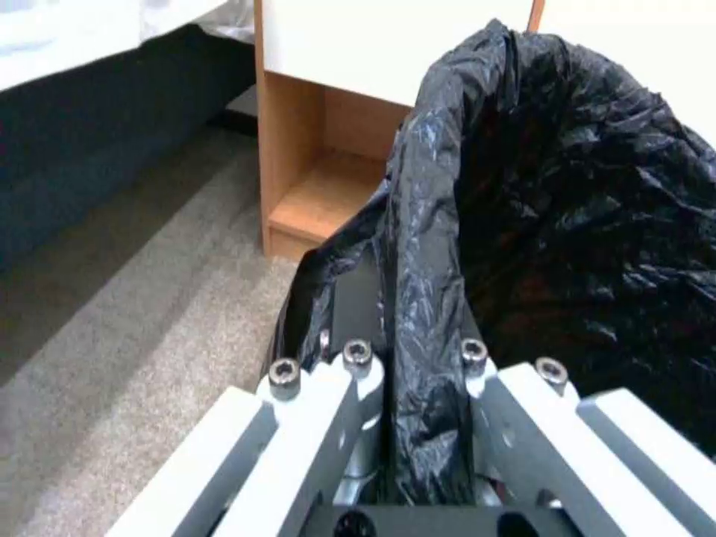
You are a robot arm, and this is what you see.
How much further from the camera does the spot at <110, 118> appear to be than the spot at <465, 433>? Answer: My estimate is 35.9 cm.
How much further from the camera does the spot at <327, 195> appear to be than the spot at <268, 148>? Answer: My estimate is 13.3 cm.
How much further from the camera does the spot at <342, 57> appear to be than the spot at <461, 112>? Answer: My estimate is 39.5 cm.
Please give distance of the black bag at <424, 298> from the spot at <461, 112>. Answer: Somewhere around 7.2 cm.
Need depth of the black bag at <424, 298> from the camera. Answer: 9.5 cm from the camera.
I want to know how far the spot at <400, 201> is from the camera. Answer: It's 11.2 cm away.
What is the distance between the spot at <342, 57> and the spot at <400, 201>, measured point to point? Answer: That's roughly 47.7 cm.
